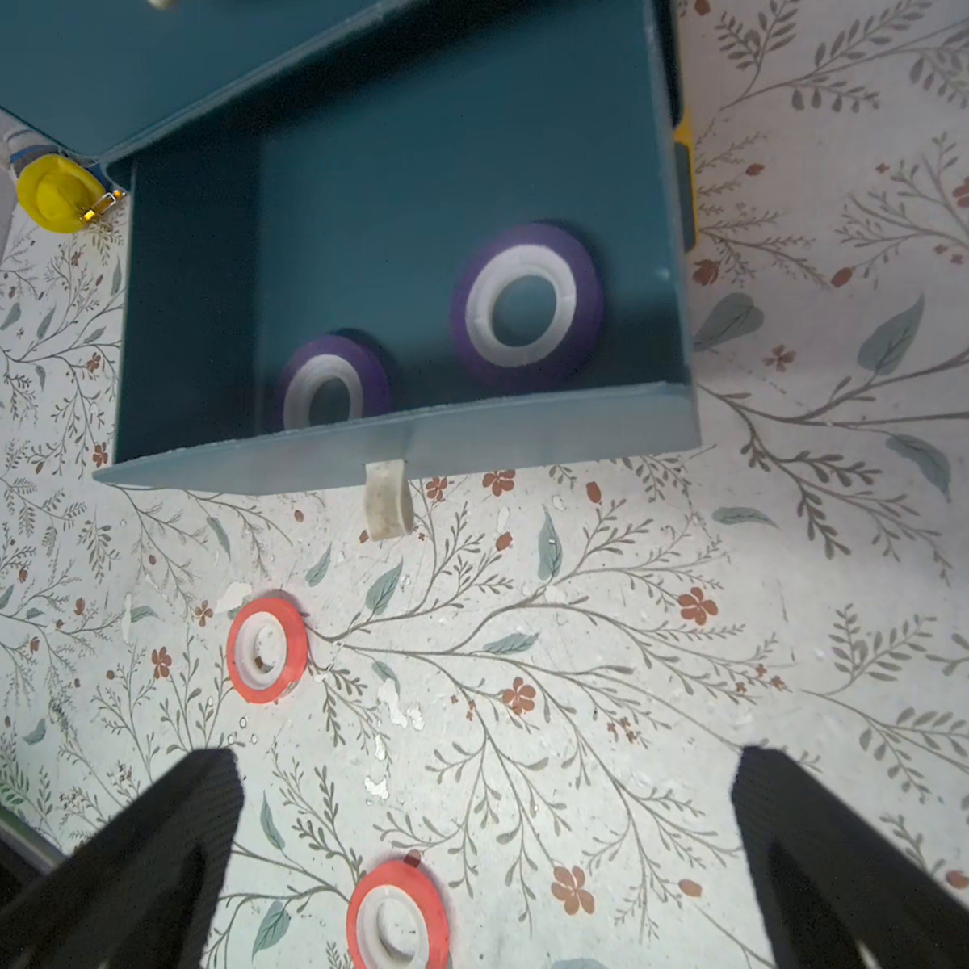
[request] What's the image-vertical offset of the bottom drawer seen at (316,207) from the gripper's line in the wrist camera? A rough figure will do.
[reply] Go 8 cm up.
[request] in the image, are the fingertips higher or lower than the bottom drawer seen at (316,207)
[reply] The fingertips are lower in the image.
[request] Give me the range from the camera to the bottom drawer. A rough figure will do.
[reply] I'd say 24 cm.
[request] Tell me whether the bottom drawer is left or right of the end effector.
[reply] I'm going with left.
